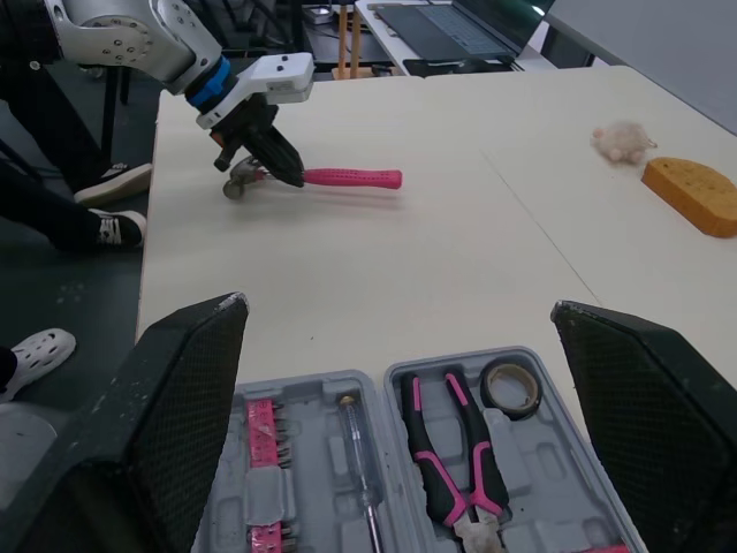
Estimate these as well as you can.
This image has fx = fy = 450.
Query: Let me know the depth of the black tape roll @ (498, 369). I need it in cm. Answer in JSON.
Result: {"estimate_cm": 32.6}
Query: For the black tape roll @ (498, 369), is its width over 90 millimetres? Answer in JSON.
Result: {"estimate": false}
